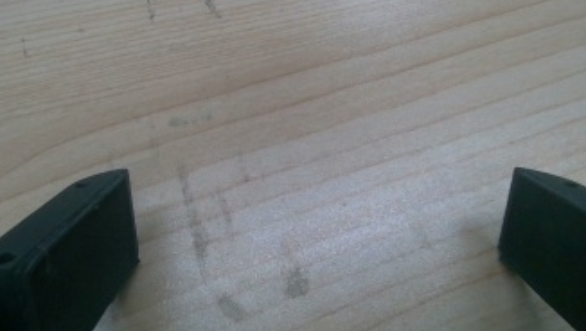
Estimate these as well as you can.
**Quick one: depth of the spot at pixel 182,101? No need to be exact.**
The spot at pixel 182,101 sits about 12 cm away.

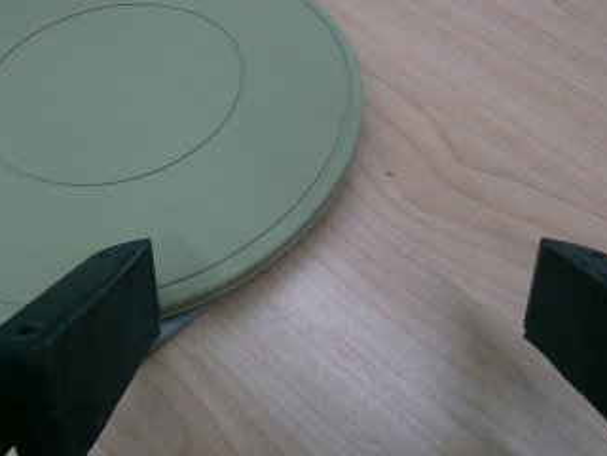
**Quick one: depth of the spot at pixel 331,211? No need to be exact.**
The spot at pixel 331,211 sits about 13 cm away.

